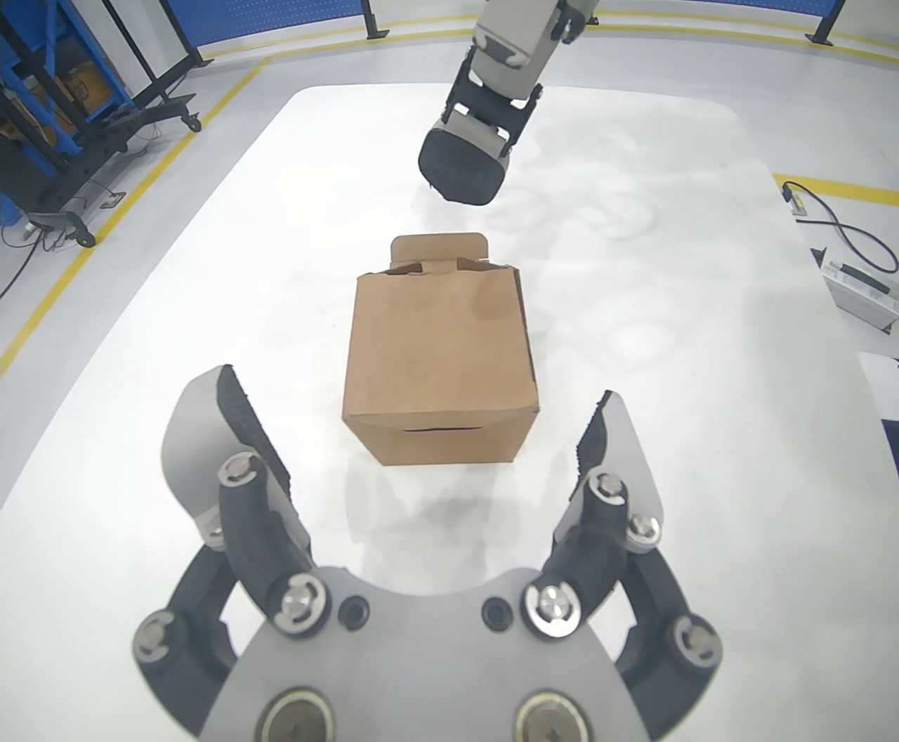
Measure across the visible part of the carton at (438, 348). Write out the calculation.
Actual size ≈ 7.7 cm
Opposite edges: (348, 351), (529, 346)
Size in the image = √((529 − 348)² + (351 − 346)²) = 181 px
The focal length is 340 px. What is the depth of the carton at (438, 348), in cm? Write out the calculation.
Depth = focal length × actual size / size in the image = 340 × 7.7 / 181 = 14.5 cm
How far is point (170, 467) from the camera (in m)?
0.074
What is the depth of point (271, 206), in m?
0.345
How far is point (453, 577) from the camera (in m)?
0.174
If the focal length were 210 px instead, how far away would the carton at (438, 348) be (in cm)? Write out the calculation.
Depth = focal length × actual size / size in the image = 210 × 7.7 / 181 = 8.9 cm
